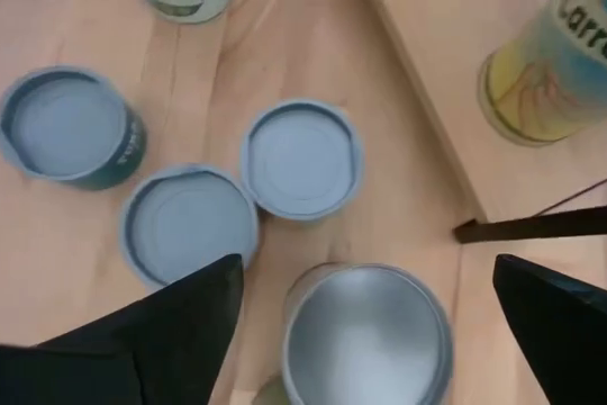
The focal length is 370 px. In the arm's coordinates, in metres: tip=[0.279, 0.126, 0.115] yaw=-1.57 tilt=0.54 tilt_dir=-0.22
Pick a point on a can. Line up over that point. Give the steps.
Can: at (69, 131)
Going straight down, the gripper lands at: (359, 266)
Offset right in the image ≈ -0.150 m
Offset up in the image ≈ 0.072 m
Image right, in the arm's axes = (cos(yaw), sin(yaw)) = (cos(-1.57), sin(-1.57)) = (0.001, -1.000)
Image up, in the arm's axes = (-sin(yaw), cos(yaw)) = (1.000, 0.001)
Move = offset right · image right + offset up · image up = -0.150 · (0.001, -1.000) + 0.072 · (1.000, 0.001) = (0.072, 0.150) m
New position = tip + move = (0.279, 0.126) + (0.072, 0.150) = (0.351, 0.276) m
Distance to move = √(0.072² + 0.150²) = 0.166 m
Already lined up (within 0.02 m)? 0.166 ≥ 0.02, so no
